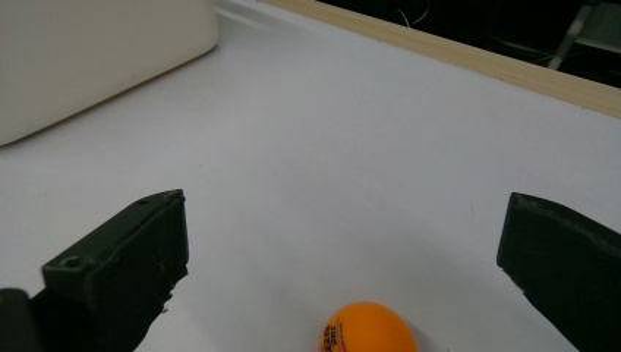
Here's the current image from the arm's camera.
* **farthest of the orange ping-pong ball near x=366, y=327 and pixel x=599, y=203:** pixel x=599, y=203
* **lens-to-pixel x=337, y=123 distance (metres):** 0.256
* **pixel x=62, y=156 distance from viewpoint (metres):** 0.245
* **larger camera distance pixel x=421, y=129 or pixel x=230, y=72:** pixel x=230, y=72
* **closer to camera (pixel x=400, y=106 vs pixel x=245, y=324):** pixel x=245, y=324
